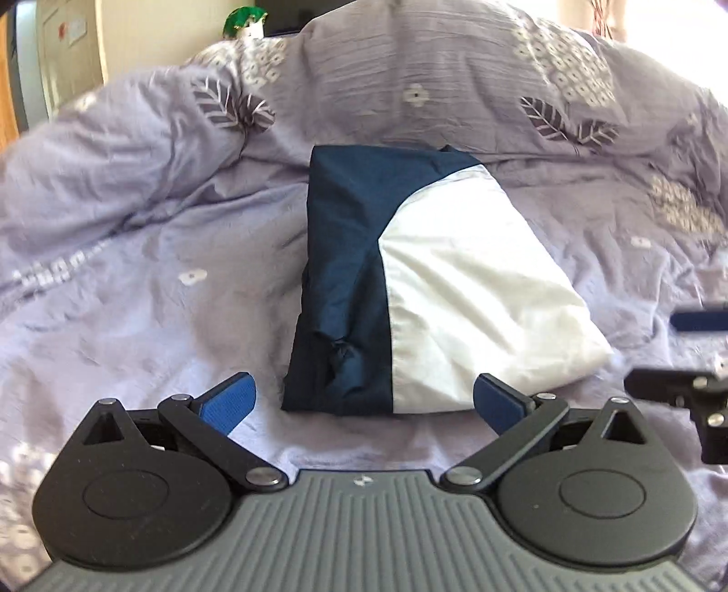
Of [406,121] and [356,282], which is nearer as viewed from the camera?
[356,282]

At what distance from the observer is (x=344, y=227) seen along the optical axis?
0.26 metres

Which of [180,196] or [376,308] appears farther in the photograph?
[180,196]

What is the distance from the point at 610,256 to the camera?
340 millimetres

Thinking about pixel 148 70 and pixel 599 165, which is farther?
pixel 599 165

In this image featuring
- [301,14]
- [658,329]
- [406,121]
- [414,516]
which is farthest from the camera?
[301,14]

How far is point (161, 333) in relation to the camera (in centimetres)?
26.0

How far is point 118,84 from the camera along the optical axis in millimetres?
281

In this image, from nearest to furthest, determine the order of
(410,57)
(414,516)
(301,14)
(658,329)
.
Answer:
(414,516) < (658,329) < (410,57) < (301,14)

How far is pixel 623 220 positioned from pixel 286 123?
0.50 metres

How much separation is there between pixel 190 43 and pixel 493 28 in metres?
1.72

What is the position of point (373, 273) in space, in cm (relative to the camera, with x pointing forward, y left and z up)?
(23.6, -0.4, 1.7)

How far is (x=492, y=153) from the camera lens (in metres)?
0.46

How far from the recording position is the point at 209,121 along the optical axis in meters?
0.36

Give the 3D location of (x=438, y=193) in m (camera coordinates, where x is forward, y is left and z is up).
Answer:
(0.301, -0.065, 0.097)

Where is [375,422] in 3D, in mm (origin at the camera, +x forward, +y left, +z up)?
(207, -4, -80)

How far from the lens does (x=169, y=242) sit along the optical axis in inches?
14.50

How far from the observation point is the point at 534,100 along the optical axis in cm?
39.2

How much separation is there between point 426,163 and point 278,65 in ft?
0.89

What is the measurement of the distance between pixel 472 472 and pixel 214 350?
0.24 metres

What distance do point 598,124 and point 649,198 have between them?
156 millimetres

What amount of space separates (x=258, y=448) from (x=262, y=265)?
0.684 feet

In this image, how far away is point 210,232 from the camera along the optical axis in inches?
15.14
